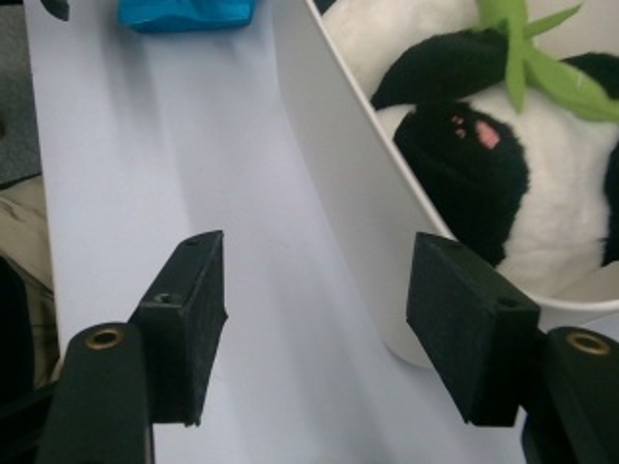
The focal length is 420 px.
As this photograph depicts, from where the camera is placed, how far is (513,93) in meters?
0.179

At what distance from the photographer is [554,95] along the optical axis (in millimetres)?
183

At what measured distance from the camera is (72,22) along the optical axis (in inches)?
14.83

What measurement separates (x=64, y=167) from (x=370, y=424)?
0.278 m

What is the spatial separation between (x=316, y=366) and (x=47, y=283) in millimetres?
293

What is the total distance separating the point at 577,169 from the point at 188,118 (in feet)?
0.855

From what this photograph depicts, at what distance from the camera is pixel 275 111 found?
1.091 feet

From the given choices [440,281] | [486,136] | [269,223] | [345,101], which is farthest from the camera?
[269,223]

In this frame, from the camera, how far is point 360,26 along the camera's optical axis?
21.8 centimetres

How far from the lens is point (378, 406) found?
0.238m

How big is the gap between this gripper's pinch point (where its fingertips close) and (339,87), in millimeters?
86

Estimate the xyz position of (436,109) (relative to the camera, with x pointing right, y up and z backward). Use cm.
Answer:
(4.3, 4.2, -14.9)

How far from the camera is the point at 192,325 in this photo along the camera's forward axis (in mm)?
73

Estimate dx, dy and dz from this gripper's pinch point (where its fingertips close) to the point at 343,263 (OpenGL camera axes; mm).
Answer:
(22, -14, -163)

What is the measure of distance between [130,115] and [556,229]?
301 mm

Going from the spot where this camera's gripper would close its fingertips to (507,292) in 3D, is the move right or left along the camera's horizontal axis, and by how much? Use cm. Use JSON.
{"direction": "right", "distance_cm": 3.5}

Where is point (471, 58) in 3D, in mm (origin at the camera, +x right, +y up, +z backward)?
(67, 73, -181)

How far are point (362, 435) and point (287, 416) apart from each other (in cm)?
4.2

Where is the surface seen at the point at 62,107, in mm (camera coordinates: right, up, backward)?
(-204, 103, -331)

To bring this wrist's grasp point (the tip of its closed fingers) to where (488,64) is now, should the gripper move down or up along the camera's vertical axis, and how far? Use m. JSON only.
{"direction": "up", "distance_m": 0.076}

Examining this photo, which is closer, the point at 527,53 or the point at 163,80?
the point at 527,53

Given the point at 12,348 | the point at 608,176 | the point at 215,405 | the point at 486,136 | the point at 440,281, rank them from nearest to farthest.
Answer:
the point at 440,281 < the point at 486,136 < the point at 608,176 < the point at 215,405 < the point at 12,348

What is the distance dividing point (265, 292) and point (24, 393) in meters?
0.238

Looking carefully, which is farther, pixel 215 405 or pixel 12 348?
pixel 12 348

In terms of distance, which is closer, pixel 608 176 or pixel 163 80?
pixel 608 176

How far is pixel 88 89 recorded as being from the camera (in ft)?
1.114

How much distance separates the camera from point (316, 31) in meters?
0.173
